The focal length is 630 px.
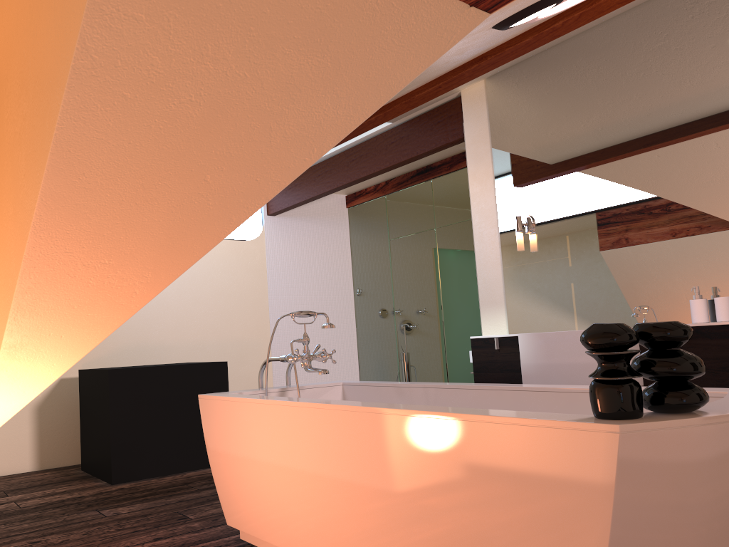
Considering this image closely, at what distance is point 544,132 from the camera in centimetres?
374

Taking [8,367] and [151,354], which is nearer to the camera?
[8,367]

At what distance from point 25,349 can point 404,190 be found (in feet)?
16.0

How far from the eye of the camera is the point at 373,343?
671 cm

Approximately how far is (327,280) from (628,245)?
3909mm

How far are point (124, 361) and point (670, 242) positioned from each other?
432cm

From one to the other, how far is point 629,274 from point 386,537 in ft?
6.93

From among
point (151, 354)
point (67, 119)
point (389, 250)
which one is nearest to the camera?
point (67, 119)

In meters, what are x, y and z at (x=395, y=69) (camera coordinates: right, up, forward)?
(0.07, 0.52, 1.44)

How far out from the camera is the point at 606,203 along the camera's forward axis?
11.2 feet

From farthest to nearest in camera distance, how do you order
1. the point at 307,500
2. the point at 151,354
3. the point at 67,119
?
1. the point at 151,354
2. the point at 307,500
3. the point at 67,119

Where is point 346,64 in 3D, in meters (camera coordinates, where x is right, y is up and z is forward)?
(-0.04, 0.51, 1.38)

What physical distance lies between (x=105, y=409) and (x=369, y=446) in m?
3.03

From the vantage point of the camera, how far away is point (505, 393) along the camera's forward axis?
93.5 inches

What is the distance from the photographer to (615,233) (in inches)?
132

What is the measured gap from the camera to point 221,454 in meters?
2.73

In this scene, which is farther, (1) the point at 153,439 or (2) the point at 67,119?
(1) the point at 153,439

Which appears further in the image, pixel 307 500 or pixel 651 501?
pixel 307 500

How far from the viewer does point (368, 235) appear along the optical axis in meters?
6.77

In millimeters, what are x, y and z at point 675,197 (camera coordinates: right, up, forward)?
(1535, 499, 3117)

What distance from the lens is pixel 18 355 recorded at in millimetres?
1843

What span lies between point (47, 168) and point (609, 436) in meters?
1.28

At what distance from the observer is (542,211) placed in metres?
3.73
